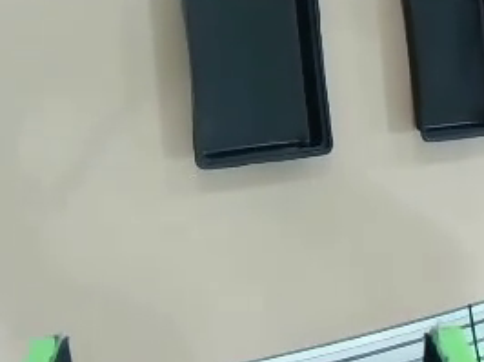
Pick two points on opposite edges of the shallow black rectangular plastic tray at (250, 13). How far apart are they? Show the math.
Actual size ≈ 12.9 cm
Edges: (191, 67), (321, 54)
Size in pixels = √((321 - 191)² + (67 - 54)²) = 131 px
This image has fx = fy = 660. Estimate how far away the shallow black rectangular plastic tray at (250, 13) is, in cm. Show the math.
Distance from the camera = focal length · actual size / size in pixels = 660 · 12.9 / 131 = 65.0 cm
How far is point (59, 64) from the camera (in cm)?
57.9
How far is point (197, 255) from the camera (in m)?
0.624
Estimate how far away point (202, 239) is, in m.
0.625
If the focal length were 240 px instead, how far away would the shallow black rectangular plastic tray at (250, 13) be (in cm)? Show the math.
Distance from the camera = focal length · actual size / size in pixels = 240 · 12.9 / 131 = 23.6 cm
